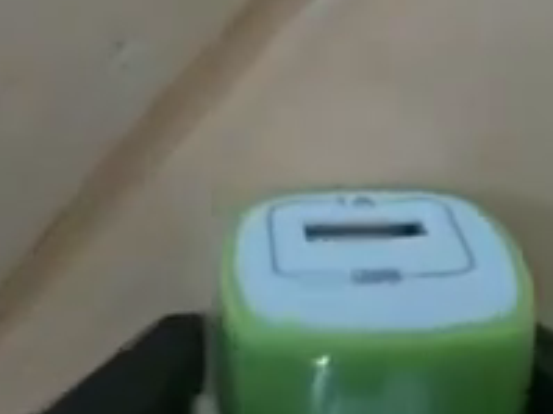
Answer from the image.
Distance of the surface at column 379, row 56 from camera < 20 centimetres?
Yep
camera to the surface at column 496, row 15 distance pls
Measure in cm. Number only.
9.5
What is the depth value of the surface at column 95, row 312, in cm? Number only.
10.9
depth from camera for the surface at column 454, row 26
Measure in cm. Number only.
9.5
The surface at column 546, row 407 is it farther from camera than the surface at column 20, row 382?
Nope
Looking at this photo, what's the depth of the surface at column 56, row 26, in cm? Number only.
9.2
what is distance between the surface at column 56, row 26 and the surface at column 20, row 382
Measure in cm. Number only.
4.6
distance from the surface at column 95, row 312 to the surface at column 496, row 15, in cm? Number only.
5.7
